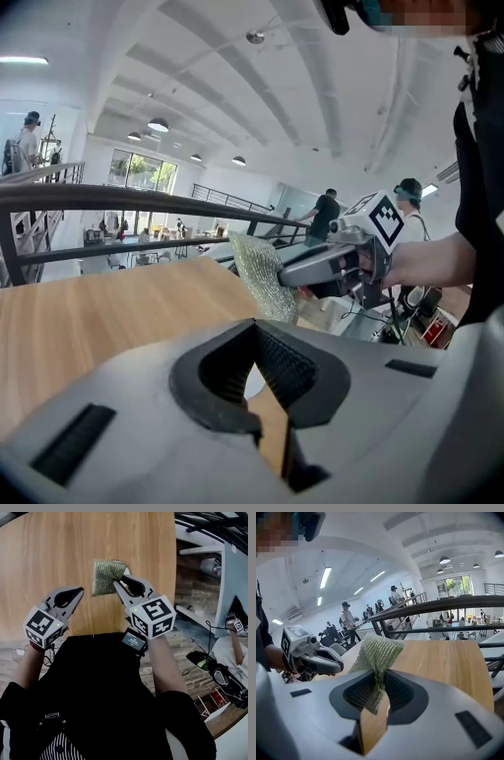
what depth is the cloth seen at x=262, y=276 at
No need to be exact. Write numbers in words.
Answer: seventeen centimetres
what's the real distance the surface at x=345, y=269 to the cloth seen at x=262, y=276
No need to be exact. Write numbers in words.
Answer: ten centimetres
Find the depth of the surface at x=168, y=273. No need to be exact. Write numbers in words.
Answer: fifty-three centimetres
